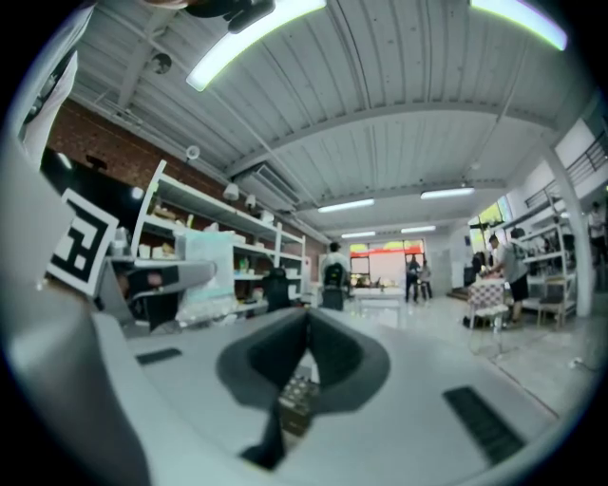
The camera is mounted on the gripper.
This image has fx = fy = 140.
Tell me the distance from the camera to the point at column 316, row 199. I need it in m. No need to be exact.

approx. 3.6 meters

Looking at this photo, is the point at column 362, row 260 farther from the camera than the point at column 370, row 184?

yep

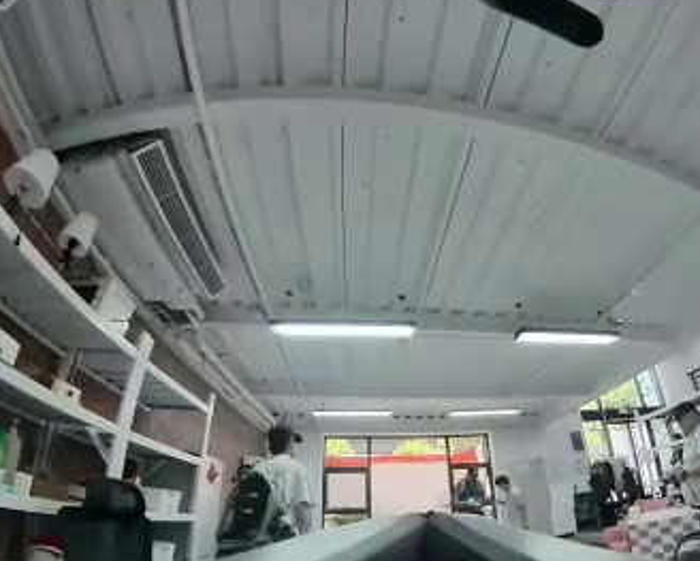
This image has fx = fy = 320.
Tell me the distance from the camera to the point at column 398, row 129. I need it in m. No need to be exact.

approx. 1.8 meters

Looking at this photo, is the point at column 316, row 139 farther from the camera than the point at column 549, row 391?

nope

